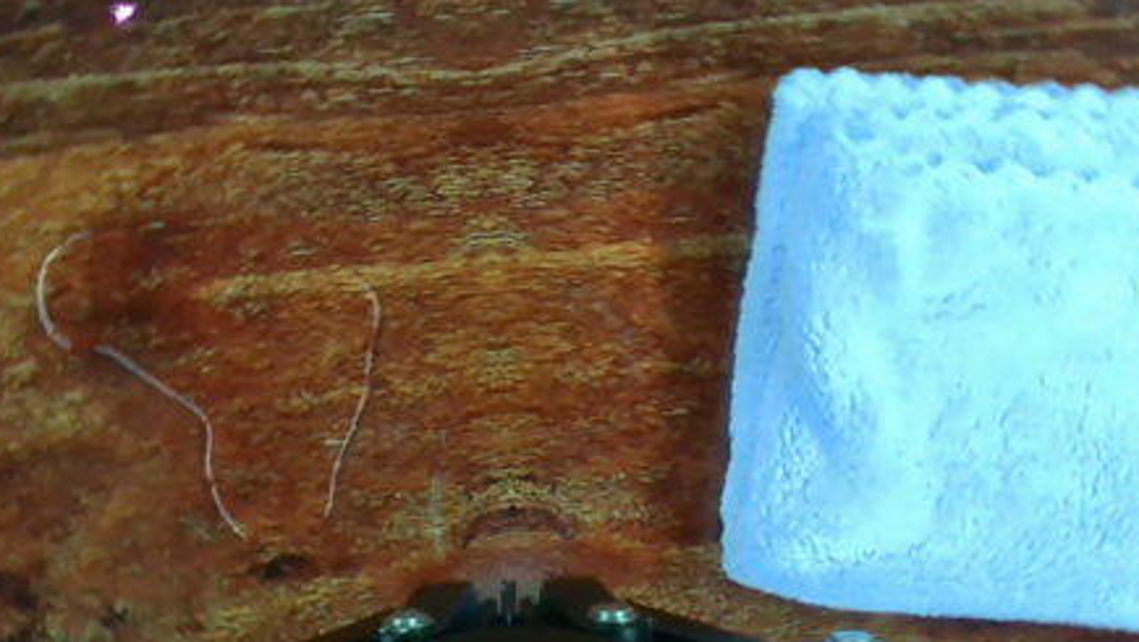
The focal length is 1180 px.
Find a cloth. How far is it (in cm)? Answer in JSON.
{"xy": [993, 402], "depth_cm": 34.4}
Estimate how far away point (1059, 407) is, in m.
0.343
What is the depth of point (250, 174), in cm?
37.7
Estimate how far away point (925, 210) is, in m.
0.344
